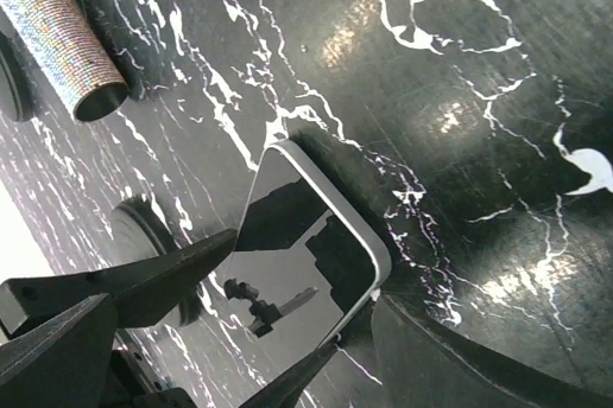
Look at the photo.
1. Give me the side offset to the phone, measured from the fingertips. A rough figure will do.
Should be 3cm right.
